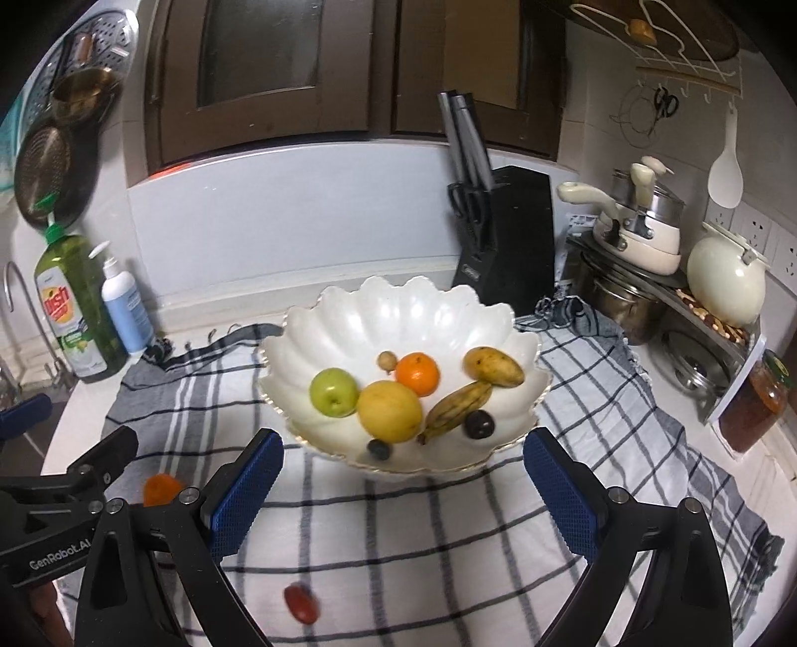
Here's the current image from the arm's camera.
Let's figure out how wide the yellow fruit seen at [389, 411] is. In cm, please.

5.5

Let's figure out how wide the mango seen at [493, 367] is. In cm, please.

3.6

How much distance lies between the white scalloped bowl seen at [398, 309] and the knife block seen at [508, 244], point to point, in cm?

17.3

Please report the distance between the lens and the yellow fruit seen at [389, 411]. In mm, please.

249

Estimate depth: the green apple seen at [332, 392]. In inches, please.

10.7

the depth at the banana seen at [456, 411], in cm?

27.6

